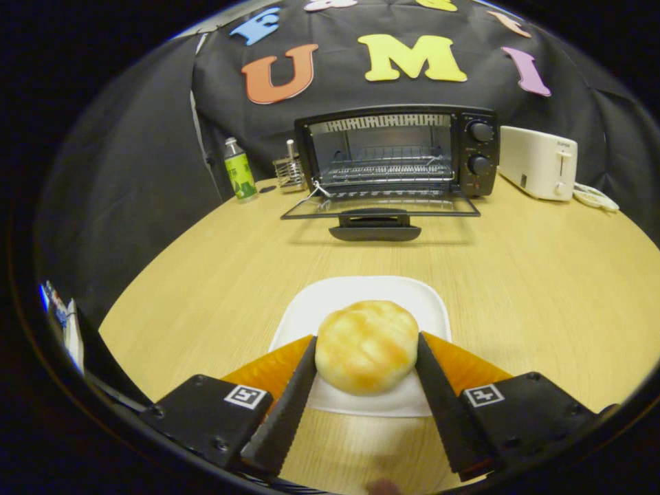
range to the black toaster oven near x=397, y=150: 493 mm
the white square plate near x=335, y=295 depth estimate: 199 mm
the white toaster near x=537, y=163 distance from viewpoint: 248 mm
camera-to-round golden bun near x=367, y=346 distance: 109 mm
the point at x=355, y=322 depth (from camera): 123 mm
